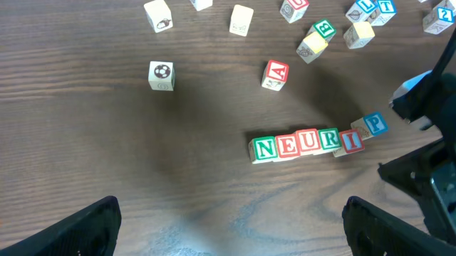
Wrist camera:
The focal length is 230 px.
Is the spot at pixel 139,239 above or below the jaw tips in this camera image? Below.
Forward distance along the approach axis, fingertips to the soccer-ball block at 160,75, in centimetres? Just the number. 23.5
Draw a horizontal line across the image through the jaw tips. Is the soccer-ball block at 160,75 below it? No.
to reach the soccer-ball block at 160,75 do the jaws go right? No.
